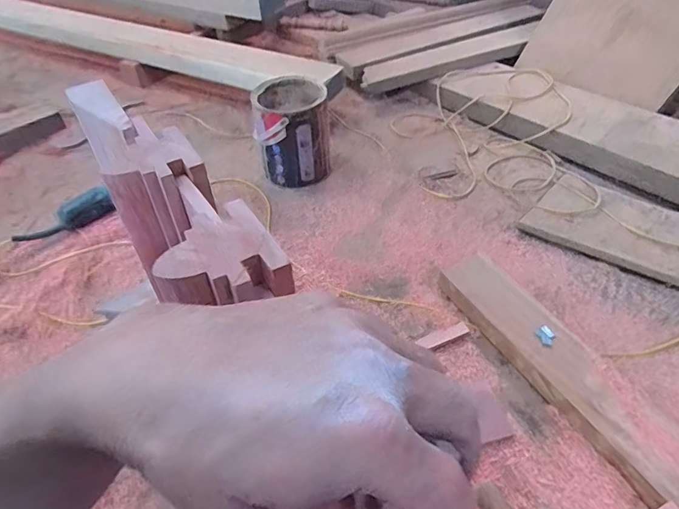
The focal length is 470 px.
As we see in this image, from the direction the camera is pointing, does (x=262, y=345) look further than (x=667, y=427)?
No

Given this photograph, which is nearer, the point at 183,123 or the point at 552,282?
the point at 552,282

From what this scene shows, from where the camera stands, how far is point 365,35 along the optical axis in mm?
1588

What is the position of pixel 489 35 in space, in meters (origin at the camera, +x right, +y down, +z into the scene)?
(0.505, -0.740, 1.573)

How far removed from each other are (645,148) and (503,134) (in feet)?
1.054

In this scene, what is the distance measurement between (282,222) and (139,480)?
0.572 m

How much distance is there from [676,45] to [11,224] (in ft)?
5.706

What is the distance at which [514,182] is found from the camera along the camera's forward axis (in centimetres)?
111.4

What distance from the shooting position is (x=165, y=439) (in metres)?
0.145

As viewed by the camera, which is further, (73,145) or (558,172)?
(73,145)

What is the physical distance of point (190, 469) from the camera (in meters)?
0.142

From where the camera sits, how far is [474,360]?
77.3 cm

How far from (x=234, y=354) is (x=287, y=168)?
98.0cm

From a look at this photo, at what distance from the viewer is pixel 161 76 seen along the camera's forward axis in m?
1.564

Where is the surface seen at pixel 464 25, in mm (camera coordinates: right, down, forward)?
(431, -790, 1612)

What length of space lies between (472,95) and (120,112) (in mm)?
1128

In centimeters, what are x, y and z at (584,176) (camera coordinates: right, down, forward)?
(58.6, -18.7, 111.5)

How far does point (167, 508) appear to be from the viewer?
63.9 centimetres

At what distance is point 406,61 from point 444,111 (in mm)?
220

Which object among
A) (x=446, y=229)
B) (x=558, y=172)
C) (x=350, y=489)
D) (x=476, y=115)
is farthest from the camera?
(x=476, y=115)

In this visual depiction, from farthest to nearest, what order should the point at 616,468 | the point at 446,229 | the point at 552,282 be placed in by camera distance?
the point at 446,229
the point at 552,282
the point at 616,468

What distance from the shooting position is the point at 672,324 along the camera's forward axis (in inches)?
32.44

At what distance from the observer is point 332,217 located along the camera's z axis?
41.57 inches
